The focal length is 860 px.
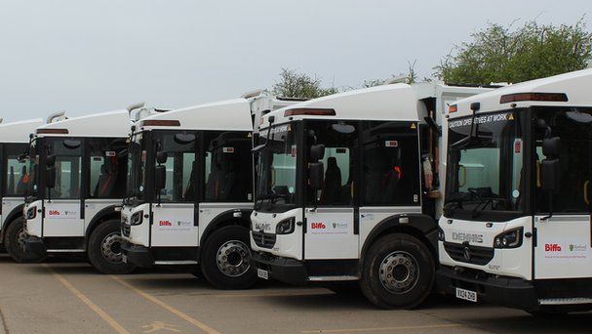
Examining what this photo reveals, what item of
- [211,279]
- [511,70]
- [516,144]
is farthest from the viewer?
[511,70]

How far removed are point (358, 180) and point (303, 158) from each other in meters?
0.88

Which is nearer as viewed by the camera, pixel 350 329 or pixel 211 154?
pixel 350 329

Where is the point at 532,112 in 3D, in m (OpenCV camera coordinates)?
(2.70, -0.62, 9.88)

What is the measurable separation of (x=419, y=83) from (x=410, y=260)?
8.71ft

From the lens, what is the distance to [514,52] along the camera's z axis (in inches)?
1455

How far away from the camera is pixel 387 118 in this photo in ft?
41.6

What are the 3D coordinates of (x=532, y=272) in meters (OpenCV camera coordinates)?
(2.63, 1.18, 9.71)

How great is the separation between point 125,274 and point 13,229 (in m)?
3.71

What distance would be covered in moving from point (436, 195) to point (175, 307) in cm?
425

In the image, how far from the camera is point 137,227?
15.3 metres

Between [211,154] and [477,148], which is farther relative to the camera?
[211,154]

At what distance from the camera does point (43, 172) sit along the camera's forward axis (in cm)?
1794

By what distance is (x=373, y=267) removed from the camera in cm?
1238

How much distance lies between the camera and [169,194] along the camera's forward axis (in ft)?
49.5

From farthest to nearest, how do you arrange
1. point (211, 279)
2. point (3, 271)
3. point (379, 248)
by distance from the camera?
point (3, 271) → point (211, 279) → point (379, 248)

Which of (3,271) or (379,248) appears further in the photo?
(3,271)

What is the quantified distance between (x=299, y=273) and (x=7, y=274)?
857 cm

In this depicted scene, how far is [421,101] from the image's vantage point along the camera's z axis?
13.0 meters

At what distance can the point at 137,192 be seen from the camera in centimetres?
1575

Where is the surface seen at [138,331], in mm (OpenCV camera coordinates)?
(-1958, 2047, 10743)

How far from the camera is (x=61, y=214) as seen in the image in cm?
1793

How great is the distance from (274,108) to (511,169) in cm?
629
